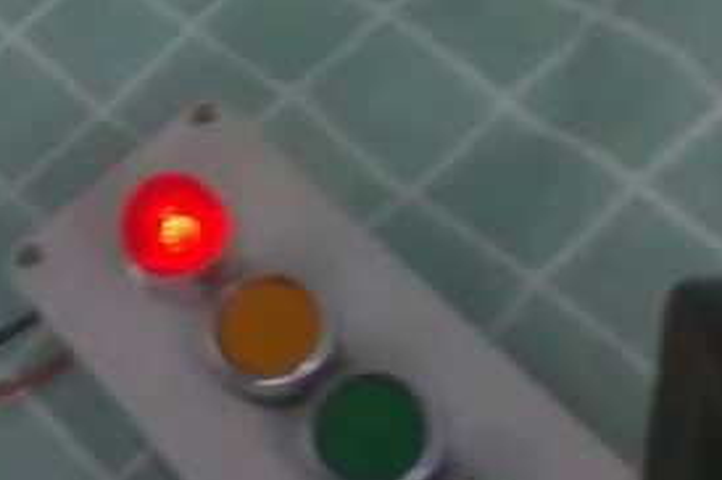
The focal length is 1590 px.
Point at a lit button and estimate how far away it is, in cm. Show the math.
Location: (175, 228)
Edges: (135, 188), (212, 265)
Size in the image = √((212 − 135)² + (265 − 188)²) = 109 px
True size ≈ 2.6 cm
Distance = focal length × true size / size in the image = 1590 × 2.6 / 109 = 37.9 cm
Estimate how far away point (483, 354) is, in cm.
36.6
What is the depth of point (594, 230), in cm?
44.0
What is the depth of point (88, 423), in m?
0.447
